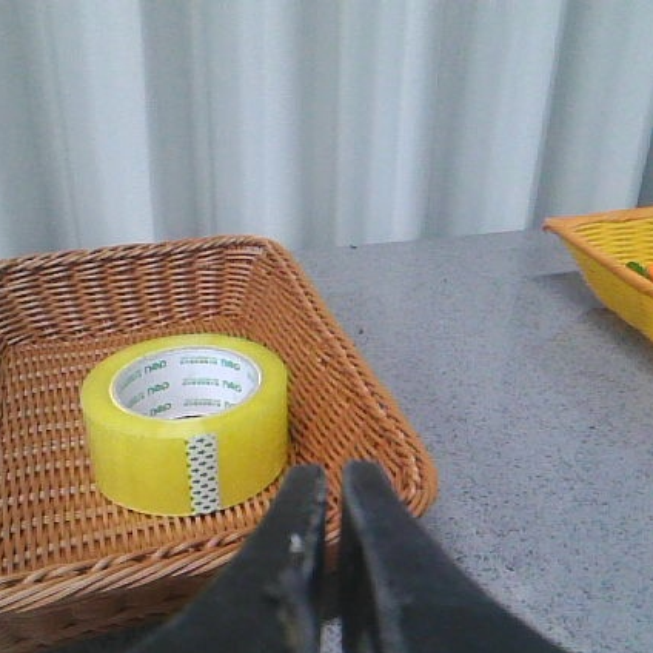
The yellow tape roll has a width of 10 cm.
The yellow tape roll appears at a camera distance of 37 cm.
